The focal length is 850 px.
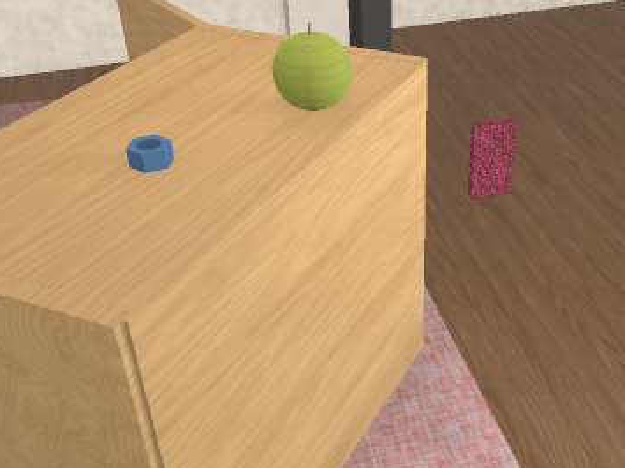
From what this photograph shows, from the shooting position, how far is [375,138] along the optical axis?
0.830 meters

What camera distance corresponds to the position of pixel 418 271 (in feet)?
3.358

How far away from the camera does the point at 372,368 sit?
3.122ft

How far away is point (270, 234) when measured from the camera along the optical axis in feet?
2.247

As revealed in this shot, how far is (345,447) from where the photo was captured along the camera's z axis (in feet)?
3.047
